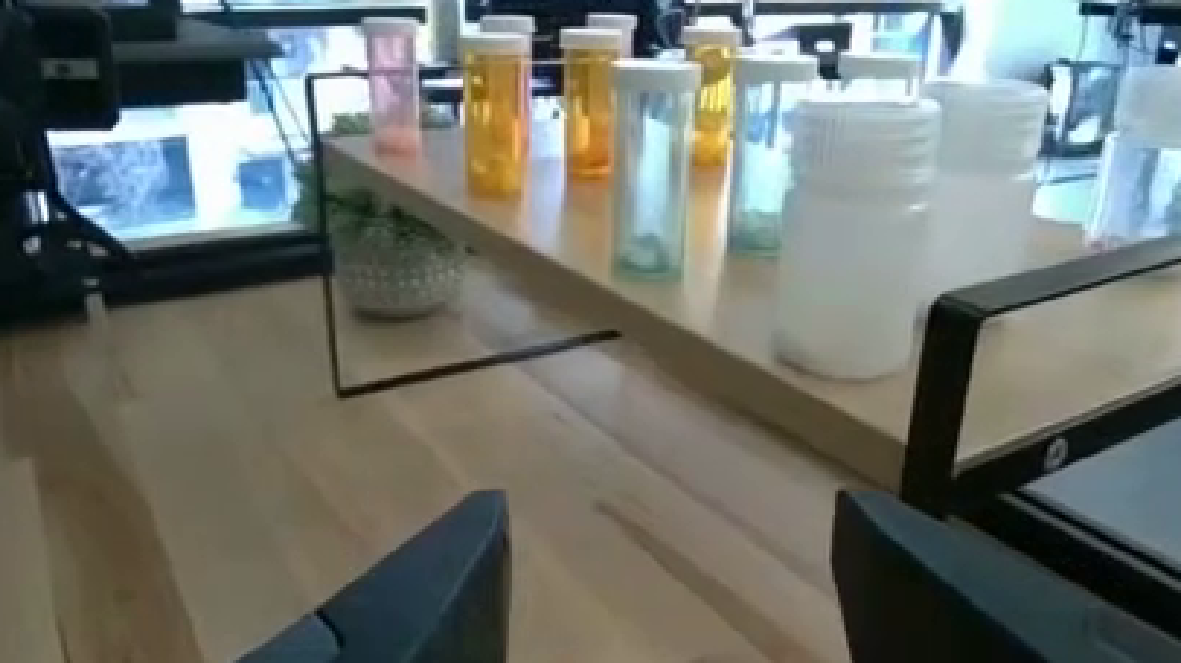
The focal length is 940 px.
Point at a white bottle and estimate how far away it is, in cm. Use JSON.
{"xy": [865, 141], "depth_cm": 19.9}
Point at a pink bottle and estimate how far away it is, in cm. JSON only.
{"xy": [388, 30], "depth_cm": 43.7}
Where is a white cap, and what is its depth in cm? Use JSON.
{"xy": [641, 74], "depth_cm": 26.1}
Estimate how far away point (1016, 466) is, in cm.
19.4
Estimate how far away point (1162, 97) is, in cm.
28.4
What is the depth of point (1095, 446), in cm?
21.0
